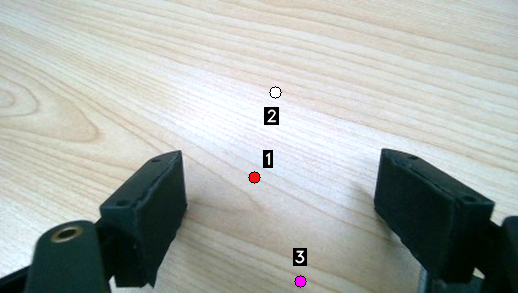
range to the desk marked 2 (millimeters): 144
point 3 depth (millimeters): 102
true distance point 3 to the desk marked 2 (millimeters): 92
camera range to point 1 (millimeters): 122
